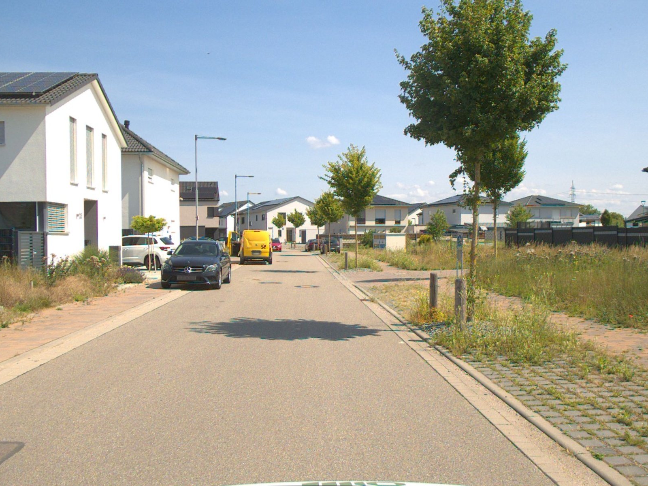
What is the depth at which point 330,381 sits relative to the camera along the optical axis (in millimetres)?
7152

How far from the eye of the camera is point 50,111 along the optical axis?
21.4 metres

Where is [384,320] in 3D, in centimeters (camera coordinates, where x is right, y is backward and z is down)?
(116, -1269, 143)

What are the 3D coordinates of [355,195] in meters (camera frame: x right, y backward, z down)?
(1.52, -31.71, -2.18)

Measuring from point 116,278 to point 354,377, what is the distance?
12950 mm

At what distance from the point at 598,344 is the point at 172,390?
18.1 feet

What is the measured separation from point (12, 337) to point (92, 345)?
154 centimetres

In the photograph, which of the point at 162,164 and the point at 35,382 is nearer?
the point at 35,382

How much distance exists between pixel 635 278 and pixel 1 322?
11.4 meters

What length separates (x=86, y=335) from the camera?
10.5m

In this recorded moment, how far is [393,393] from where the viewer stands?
21.8 ft

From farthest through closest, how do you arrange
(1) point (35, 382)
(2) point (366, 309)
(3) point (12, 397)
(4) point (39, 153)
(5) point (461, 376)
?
(4) point (39, 153) → (2) point (366, 309) → (5) point (461, 376) → (1) point (35, 382) → (3) point (12, 397)

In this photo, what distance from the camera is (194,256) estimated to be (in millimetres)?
19584

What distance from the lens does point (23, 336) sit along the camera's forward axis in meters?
10.0

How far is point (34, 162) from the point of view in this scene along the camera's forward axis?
21.0 metres

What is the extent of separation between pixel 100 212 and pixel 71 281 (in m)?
10.5

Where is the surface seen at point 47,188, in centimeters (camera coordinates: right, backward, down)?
(-894, -2108, -168)

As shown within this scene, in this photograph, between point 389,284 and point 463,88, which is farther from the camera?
point 389,284

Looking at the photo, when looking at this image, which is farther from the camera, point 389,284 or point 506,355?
point 389,284

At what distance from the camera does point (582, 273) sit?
14222 mm

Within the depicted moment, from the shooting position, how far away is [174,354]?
8.73m

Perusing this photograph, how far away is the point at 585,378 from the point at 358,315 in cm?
678

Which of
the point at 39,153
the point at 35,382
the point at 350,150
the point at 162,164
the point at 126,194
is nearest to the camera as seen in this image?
the point at 35,382
